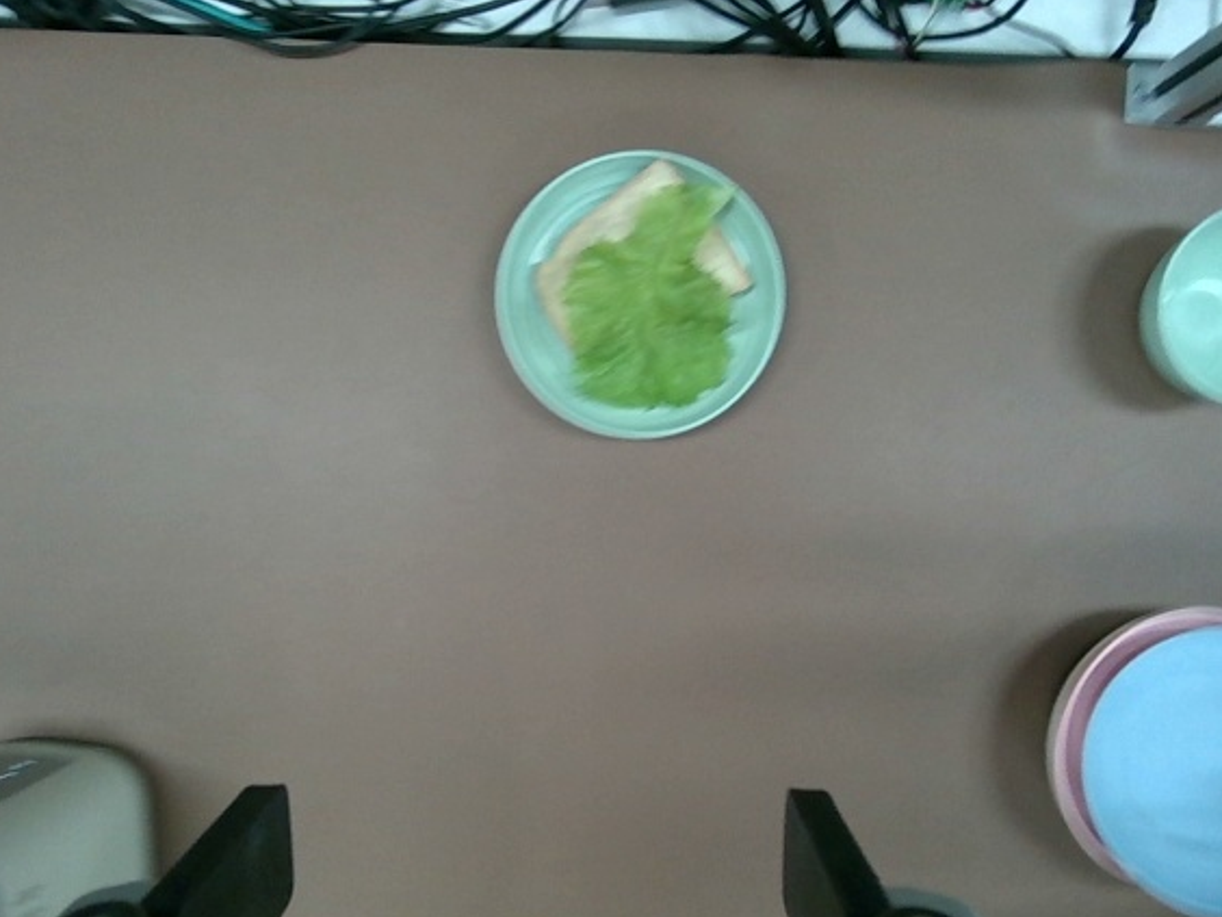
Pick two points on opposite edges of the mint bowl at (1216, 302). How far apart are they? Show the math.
Actual span: about 12.3 cm
Opposite edges: (1206, 217), (1206, 399)
Span in the image = 399 - 217 = 182 px
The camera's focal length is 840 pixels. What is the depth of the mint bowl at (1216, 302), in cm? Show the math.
Depth = focal length * actual span / span in the image = 840 * 12.3 / 182 = 56.8 cm
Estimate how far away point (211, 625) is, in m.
0.621
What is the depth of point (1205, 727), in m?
0.574
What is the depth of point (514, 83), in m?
0.607
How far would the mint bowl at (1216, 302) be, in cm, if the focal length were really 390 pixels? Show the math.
Depth = focal length * actual span / span in the image = 390 * 12.3 / 182 = 26.4 cm
